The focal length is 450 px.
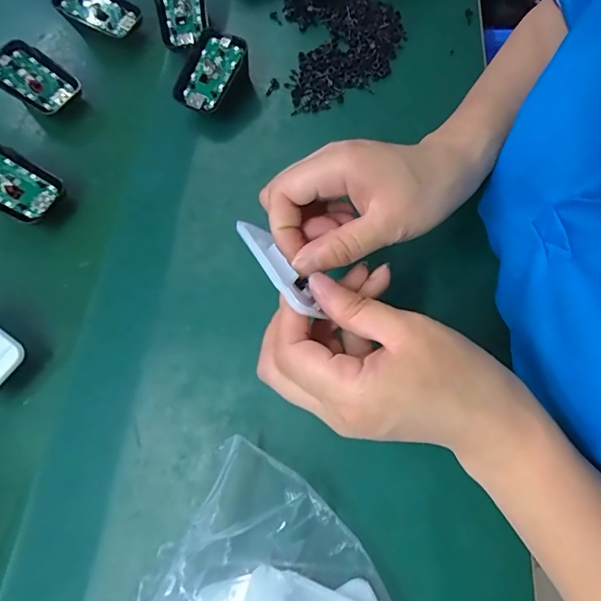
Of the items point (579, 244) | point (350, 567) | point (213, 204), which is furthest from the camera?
point (213, 204)

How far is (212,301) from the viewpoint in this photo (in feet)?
1.100

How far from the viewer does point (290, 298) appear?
21.5cm

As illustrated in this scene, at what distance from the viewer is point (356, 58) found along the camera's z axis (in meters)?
0.375

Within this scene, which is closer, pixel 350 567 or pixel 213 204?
pixel 350 567

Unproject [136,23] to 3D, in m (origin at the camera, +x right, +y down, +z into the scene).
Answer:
(-0.153, -0.260, 0.406)

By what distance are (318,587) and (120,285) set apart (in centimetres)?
23.3

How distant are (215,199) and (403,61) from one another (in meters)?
0.212

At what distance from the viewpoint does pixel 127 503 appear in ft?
0.987

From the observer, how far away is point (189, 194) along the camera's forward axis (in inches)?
14.56

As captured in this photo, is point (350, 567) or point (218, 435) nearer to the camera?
point (350, 567)

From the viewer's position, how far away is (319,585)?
0.269 metres

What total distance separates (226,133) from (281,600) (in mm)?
324

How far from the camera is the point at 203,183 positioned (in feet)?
1.218

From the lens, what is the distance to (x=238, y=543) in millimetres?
272

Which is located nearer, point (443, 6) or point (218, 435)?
point (218, 435)

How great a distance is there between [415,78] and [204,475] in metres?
0.351

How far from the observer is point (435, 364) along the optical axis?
0.638ft

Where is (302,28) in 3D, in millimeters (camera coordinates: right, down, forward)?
(1, -260, 397)

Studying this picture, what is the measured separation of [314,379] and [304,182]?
97 millimetres

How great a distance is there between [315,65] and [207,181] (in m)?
0.145

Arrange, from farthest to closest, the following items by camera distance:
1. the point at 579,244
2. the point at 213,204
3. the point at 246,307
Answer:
the point at 213,204
the point at 246,307
the point at 579,244

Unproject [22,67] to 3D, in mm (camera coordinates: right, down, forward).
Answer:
(-235, -200, 387)
